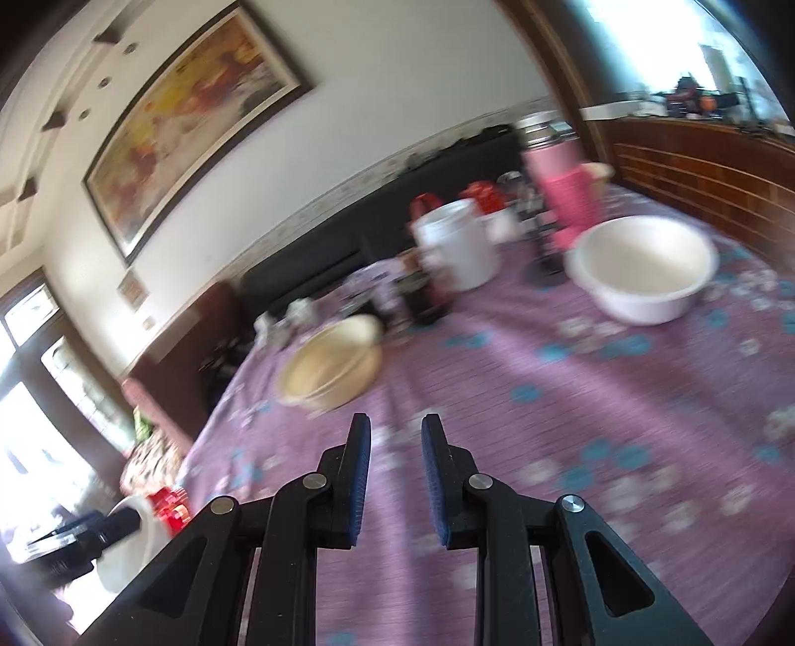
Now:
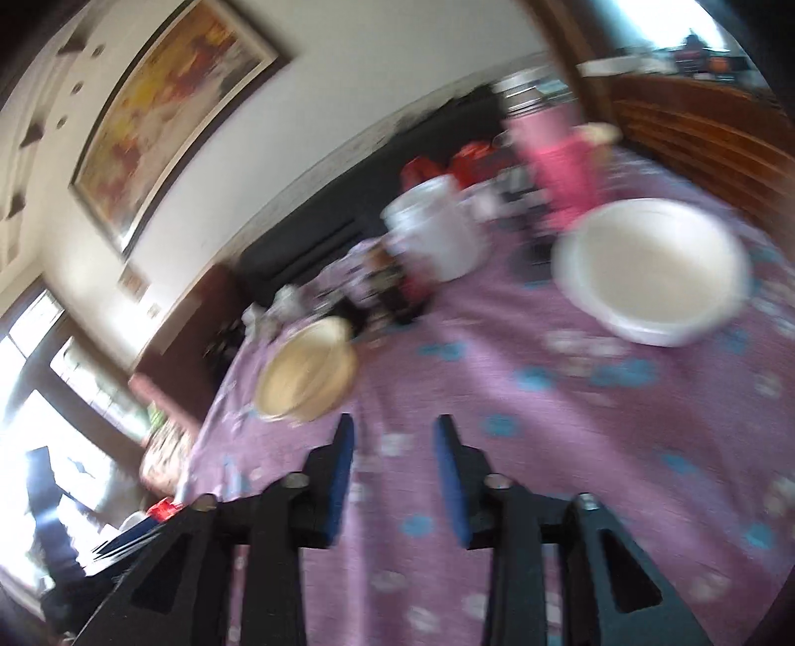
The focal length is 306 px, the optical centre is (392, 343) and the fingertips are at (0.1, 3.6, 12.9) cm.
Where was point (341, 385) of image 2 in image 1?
[368, 375]
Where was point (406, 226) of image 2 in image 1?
[431, 238]
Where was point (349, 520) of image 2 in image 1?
[383, 490]
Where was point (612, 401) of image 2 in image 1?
[620, 366]
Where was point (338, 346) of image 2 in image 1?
[366, 340]
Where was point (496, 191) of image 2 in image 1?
[512, 211]
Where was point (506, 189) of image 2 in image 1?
[522, 209]
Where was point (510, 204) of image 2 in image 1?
[524, 223]
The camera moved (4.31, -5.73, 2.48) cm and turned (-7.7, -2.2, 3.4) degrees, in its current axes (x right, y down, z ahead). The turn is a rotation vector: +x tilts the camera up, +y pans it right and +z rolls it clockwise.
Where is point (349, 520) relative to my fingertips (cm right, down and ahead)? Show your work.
Same point in image 1: (383, 490)
Lens distortion: too large to triangulate
Depth ~ 22.1 cm
Right of the camera ~ -3.6 cm
Down from the camera ~ 14.7 cm
Offset = (right, down, depth) - fingertips = (-3.6, 14.7, 22.1) - (0.1, 3.6, 12.9) = (-3.7, 11.1, 9.2) cm
If I closed now, would that point be between the fingertips? no
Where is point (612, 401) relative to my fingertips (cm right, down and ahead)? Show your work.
Same point in image 1: (620, 366)
Lens distortion: too large to triangulate
Depth ~ 16.5 cm
Right of the camera ~ 14.9 cm
Down from the camera ~ 4.0 cm
Offset = (right, down, depth) - fingertips = (14.9, 4.0, 16.5) - (0.1, 3.6, 12.9) = (14.8, 0.4, 3.6) cm
If I closed now, would that point be between the fingertips? no
